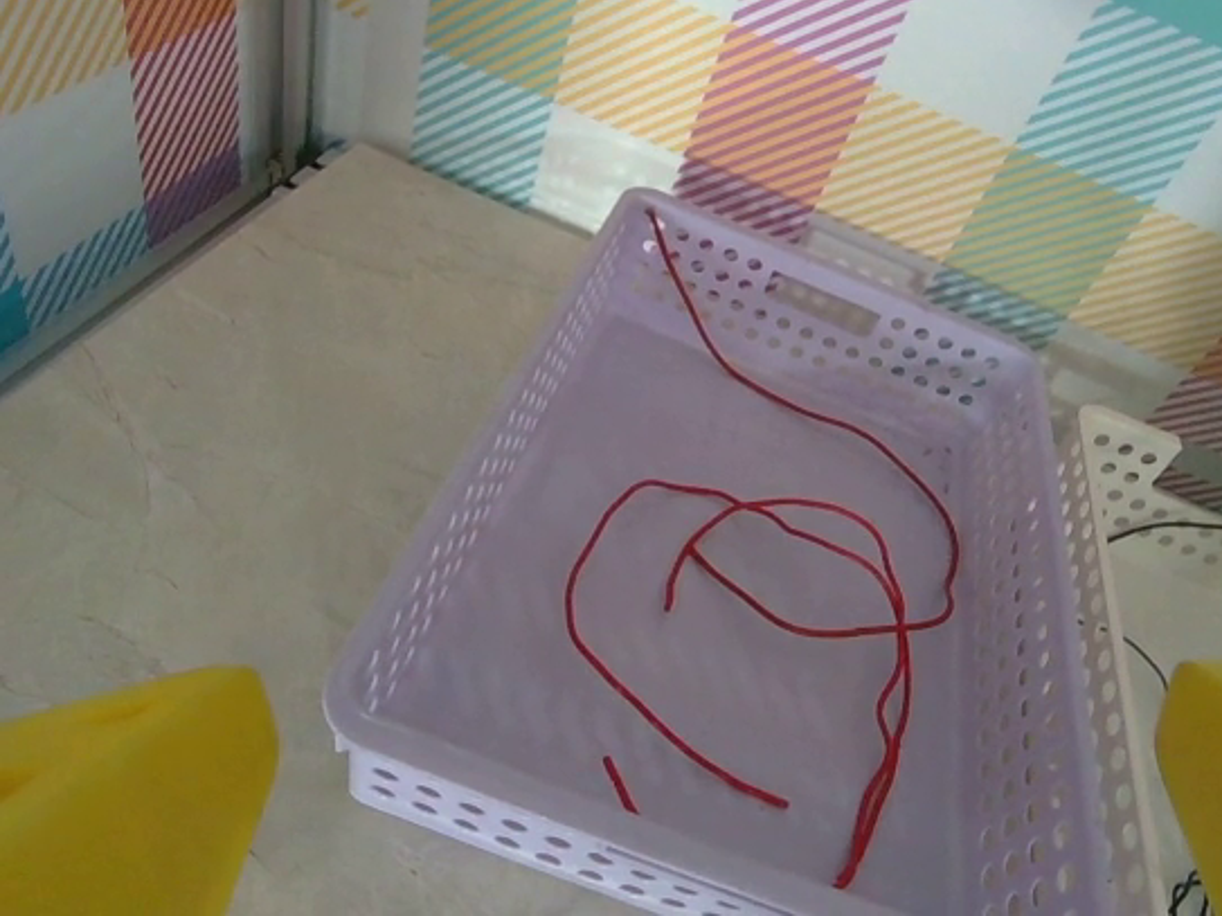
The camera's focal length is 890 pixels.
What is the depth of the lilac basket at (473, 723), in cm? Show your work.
True size ≈ 25.3 cm
Opposite edges: (454, 475), (1090, 726)
Apparent size = √((1090 - 454)² + (726 - 475)²) = 684 px
Depth = focal length × true size / apparent size = 890 × 25.3 / 684 = 32.9 cm
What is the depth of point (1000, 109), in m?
0.49
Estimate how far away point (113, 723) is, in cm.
7.7
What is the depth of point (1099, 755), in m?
0.34
